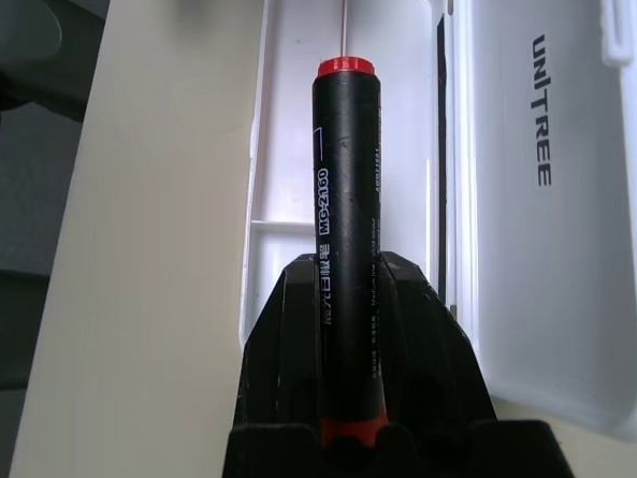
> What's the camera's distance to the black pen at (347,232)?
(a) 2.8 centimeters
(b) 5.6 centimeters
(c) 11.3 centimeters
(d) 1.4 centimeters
c
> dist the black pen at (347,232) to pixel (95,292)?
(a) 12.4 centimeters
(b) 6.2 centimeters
a
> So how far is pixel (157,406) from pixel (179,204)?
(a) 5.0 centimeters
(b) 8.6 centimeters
b
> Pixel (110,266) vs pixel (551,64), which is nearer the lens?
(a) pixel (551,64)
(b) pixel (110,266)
a
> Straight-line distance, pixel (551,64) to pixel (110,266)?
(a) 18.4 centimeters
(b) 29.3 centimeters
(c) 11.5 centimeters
a
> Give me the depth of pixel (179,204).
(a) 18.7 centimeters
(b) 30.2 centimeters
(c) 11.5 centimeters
a
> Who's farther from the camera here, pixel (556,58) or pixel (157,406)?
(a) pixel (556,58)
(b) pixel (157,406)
b
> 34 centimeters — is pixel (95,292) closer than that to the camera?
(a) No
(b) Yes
b
